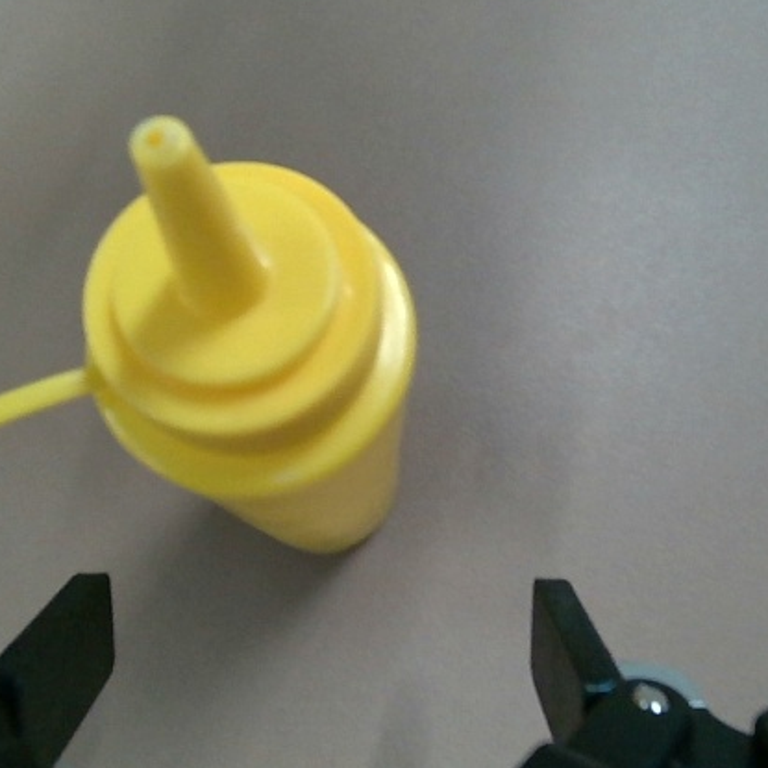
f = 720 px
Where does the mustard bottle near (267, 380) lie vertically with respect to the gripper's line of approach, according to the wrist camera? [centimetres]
6.3cm up
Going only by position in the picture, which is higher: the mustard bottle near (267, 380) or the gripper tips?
the mustard bottle near (267, 380)
